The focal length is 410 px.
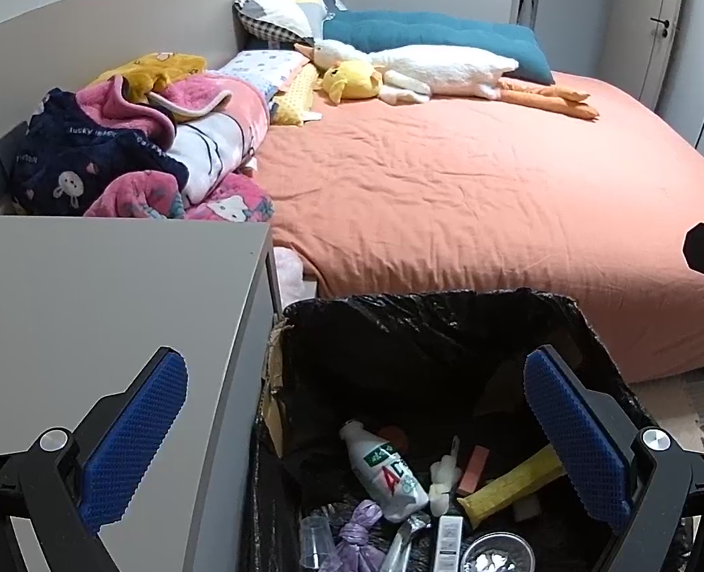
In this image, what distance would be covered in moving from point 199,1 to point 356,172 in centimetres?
84.7

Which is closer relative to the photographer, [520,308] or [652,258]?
[520,308]

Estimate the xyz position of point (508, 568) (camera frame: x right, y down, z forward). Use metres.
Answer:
(0.176, 0.335, 0.372)

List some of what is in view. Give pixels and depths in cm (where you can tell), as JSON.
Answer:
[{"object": "orange sheet", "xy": [490, 195], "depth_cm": 92.0}, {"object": "yellow wrapper", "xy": [510, 486], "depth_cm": 41.6}, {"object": "white bottle", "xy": [386, 479], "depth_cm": 43.9}, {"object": "grey bedside table", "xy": [41, 328], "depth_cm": 25.6}, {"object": "clear plastic cup", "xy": [317, 540]}, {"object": "black bag", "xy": [423, 328], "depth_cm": 42.4}]

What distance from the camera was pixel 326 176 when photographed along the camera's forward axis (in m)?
0.934

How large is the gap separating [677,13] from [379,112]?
2.074 metres

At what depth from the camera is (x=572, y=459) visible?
0.273ft

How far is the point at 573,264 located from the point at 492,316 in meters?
0.480

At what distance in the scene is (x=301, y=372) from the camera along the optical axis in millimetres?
431

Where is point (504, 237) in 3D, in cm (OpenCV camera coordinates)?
(31.7, -9.6, 81.3)

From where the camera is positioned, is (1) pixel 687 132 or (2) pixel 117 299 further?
(1) pixel 687 132

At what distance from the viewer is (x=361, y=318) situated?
1.372ft

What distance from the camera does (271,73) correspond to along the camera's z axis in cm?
122.3

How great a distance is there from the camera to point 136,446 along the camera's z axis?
80mm

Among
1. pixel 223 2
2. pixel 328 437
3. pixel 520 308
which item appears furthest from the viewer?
pixel 223 2

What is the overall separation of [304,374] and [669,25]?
272.0 cm

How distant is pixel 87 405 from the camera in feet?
0.718

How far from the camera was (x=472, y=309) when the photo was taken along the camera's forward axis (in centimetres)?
42.1
